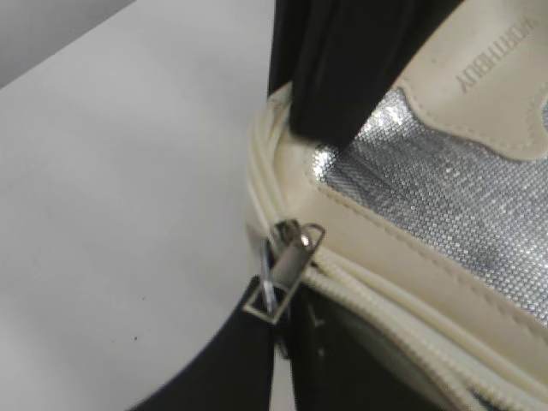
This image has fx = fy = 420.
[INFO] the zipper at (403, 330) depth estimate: 0.092 m
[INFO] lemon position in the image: not in the image
